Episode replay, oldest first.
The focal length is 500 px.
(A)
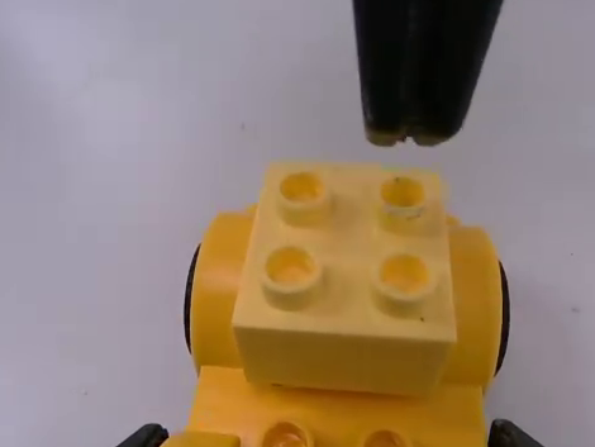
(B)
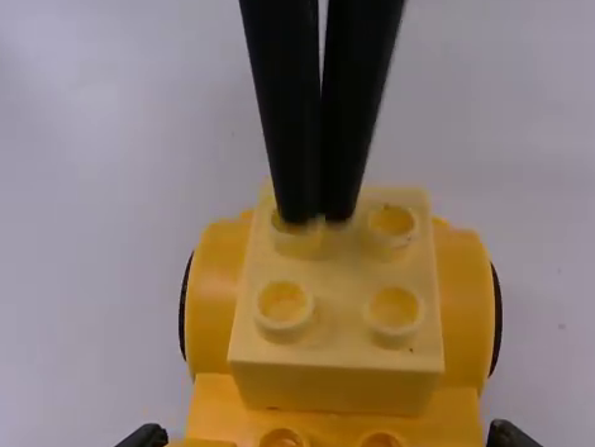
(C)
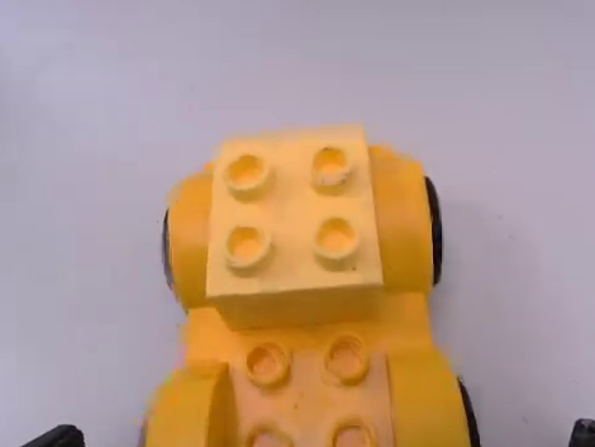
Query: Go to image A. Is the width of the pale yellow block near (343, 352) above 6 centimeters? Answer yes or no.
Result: No
